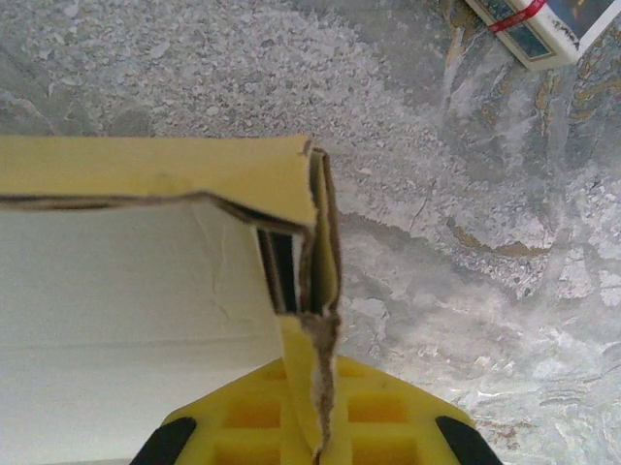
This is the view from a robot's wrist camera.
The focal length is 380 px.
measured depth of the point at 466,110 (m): 0.11
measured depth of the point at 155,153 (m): 0.11
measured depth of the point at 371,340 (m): 0.13
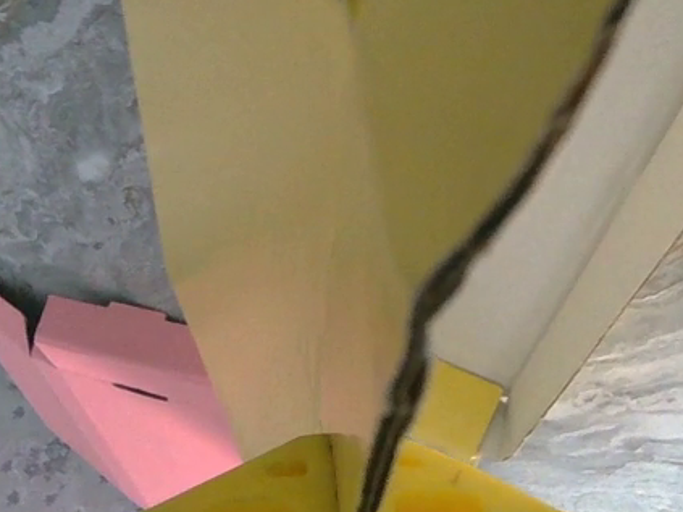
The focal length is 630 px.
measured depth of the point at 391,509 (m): 0.07
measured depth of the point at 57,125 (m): 0.28
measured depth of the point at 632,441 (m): 0.23
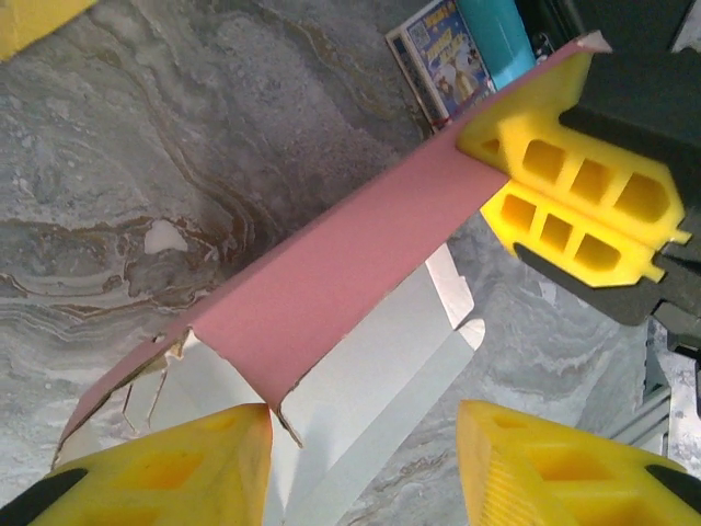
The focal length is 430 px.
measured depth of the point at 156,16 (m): 0.22
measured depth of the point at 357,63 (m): 0.28
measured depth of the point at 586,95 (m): 0.10
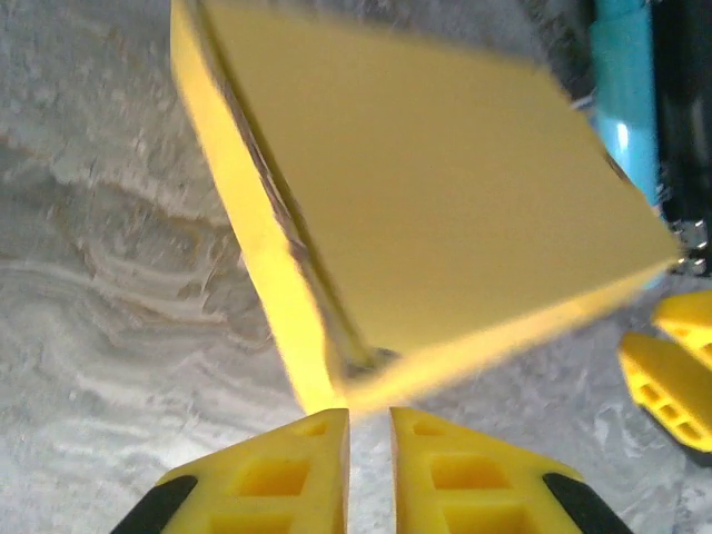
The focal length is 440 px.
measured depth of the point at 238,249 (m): 0.19
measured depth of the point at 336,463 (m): 0.07
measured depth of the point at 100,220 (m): 0.16
